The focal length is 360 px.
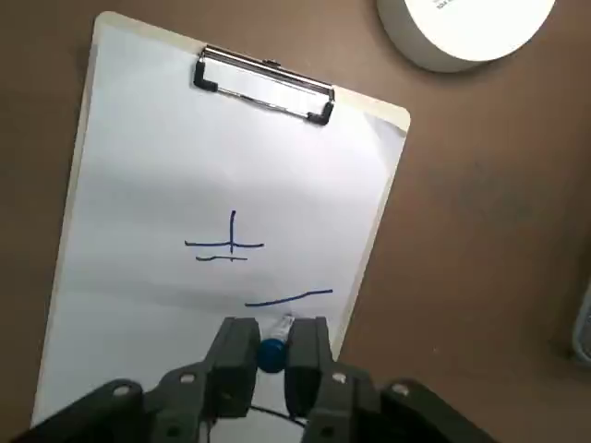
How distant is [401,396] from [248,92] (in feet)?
0.685

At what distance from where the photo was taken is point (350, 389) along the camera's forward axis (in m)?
0.098

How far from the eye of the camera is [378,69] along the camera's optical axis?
0.849 feet

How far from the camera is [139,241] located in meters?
0.252

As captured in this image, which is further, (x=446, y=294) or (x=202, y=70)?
(x=446, y=294)

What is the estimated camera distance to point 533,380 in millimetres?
351

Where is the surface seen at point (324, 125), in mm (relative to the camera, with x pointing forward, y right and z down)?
(257, 19, -72)

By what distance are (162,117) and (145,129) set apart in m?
0.014

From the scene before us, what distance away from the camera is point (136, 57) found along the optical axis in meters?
0.226

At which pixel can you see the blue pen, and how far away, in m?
(271,355), 0.132 m

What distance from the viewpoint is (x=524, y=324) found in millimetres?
333

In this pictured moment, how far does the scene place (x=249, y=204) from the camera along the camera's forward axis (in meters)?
0.260

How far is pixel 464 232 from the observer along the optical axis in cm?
30.0

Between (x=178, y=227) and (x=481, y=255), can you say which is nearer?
(x=178, y=227)

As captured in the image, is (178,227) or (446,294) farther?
(446,294)

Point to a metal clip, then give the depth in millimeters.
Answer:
(263, 85), 242 millimeters

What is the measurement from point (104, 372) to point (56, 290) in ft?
0.238

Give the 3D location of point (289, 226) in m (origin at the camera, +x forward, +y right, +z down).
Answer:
(0.269, -0.007, 0.001)

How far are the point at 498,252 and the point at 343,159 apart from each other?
0.166 metres

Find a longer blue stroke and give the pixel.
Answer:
(289, 299)
